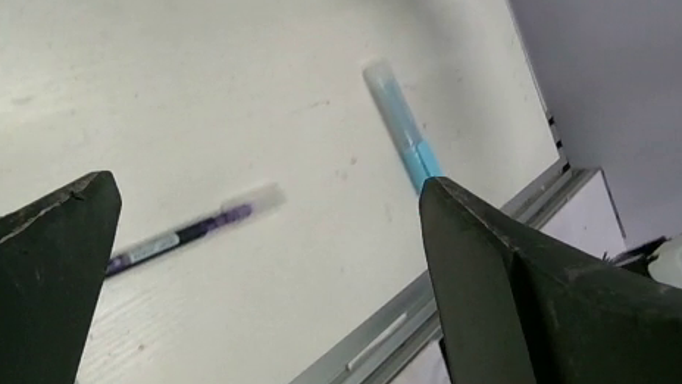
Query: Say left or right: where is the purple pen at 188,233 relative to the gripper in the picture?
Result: Left
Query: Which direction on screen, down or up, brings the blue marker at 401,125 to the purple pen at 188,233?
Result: Down
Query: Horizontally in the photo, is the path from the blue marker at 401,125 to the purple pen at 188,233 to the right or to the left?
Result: Left
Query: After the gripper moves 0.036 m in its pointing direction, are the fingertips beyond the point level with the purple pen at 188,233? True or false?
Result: False
